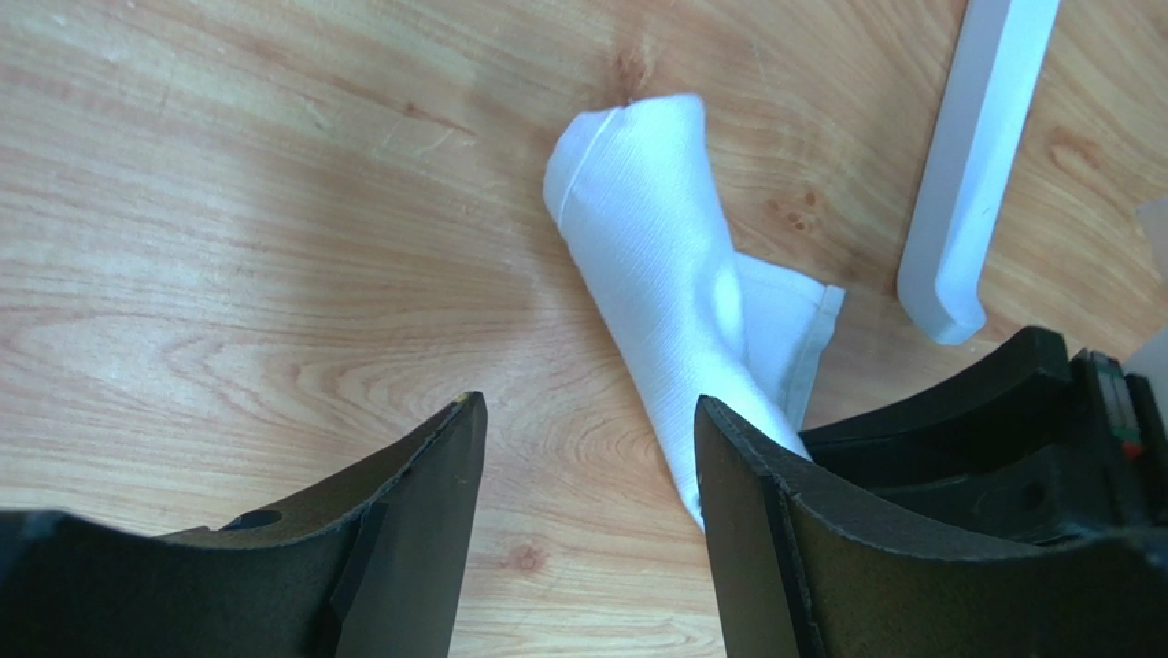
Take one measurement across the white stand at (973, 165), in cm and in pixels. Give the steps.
Real span ≈ 3.4 cm
Endpoints: (928, 155), (1008, 174)
Span in pixels = √((1008 − 928)² + (174 − 155)²) = 82 px
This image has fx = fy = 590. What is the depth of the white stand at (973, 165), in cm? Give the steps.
Distance = focal length × real span ÷ span in pixels = 590 × 3.4 ÷ 82 = 24.5 cm
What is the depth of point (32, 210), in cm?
13.6
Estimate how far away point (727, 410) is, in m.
0.131
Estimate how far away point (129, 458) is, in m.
0.157
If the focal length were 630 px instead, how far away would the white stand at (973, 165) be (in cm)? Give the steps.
Distance = focal length × real span ÷ span in pixels = 630 × 3.4 ÷ 82 = 26.1 cm
